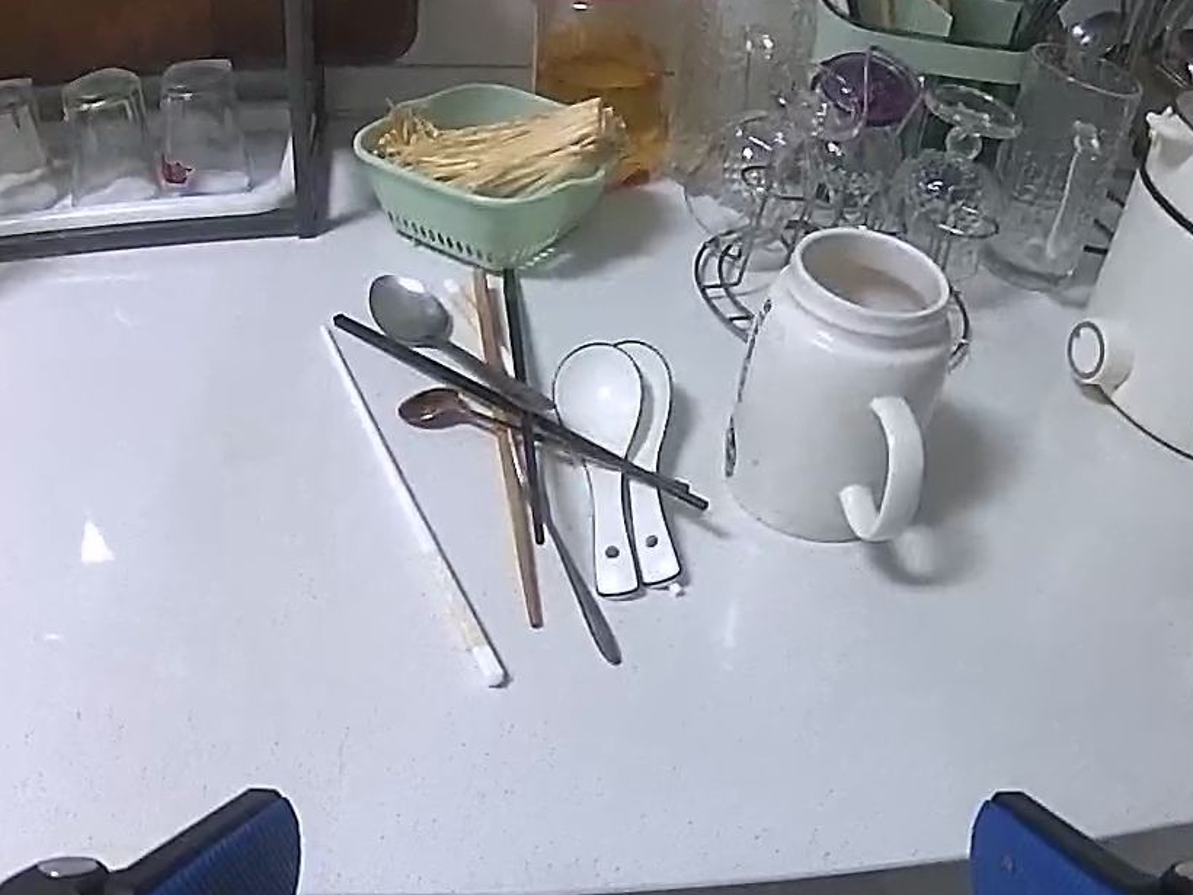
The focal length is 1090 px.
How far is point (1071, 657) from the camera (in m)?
0.475
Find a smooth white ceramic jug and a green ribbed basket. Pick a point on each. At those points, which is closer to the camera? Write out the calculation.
Smooth white ceramic jug: at (837, 393), depth: about 44.4 cm
Green ribbed basket: at (488, 182), depth: about 60.5 cm
Compare the depths: 44.4 < 60.5
Closer to the camera: smooth white ceramic jug
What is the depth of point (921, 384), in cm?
44.7
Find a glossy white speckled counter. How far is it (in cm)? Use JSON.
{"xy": [58, 539], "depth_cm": 45.0}
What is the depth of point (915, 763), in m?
0.427
